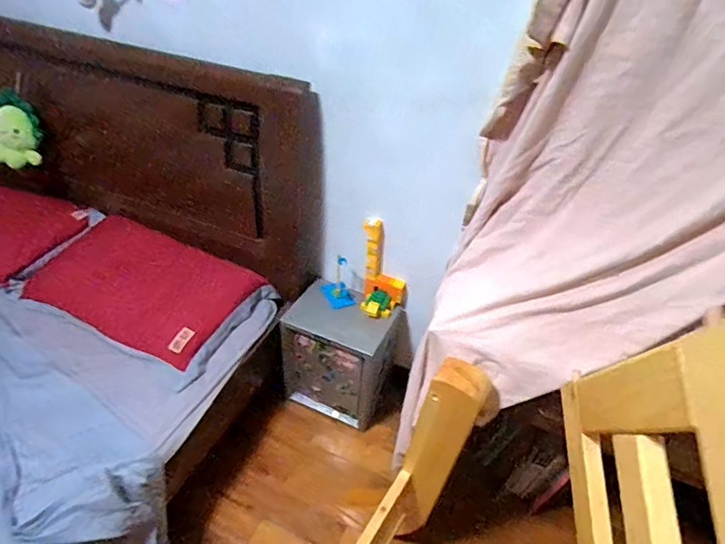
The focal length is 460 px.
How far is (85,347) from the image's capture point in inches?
51.58

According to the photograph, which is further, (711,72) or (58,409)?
(58,409)

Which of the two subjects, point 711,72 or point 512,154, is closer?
point 711,72

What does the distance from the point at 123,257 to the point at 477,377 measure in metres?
1.151

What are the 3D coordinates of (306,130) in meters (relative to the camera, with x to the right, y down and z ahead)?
(-0.160, -0.410, 1.341)

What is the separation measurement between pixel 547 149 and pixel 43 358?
1.386 meters

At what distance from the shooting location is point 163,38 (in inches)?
51.70

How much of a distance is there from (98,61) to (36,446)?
91.4 centimetres

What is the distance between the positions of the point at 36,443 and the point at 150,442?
319 millimetres

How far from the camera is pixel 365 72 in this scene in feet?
4.454

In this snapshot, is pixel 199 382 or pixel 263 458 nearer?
pixel 199 382

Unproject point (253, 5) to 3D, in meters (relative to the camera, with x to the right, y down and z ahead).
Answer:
(-0.307, -0.754, 1.318)

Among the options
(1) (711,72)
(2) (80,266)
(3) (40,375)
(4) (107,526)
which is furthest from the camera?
(2) (80,266)

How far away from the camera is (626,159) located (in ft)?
2.873

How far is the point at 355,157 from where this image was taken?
4.668 ft

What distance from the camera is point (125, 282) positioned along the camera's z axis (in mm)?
1494

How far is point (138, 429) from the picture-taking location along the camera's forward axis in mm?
1185

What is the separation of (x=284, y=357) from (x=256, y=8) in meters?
1.041

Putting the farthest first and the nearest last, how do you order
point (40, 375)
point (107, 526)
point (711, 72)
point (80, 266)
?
1. point (80, 266)
2. point (40, 375)
3. point (107, 526)
4. point (711, 72)

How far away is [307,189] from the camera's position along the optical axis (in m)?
1.454

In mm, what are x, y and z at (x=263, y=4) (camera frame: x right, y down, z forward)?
(-279, -757, 1315)

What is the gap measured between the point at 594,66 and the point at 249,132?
33.41 inches

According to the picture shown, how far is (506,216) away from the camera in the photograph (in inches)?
39.60
